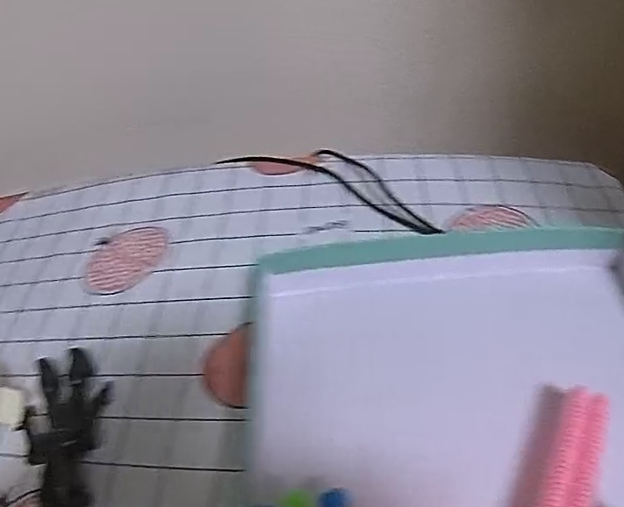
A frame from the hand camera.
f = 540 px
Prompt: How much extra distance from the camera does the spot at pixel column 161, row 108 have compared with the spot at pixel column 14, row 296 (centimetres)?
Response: 13.4 centimeters

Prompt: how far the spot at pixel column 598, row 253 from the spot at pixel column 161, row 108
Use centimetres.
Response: 39.9 centimeters

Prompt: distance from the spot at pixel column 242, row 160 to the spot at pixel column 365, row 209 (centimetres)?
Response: 12.6 centimeters

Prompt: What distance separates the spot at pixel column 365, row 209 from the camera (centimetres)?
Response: 38.4 centimeters

